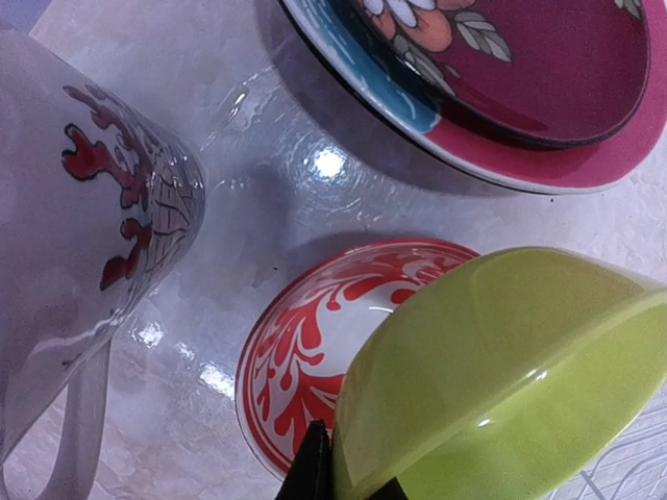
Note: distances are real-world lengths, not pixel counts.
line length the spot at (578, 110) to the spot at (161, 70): 18.2cm
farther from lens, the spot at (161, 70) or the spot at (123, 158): the spot at (161, 70)
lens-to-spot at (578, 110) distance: 11.2cm
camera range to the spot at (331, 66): 10.3cm
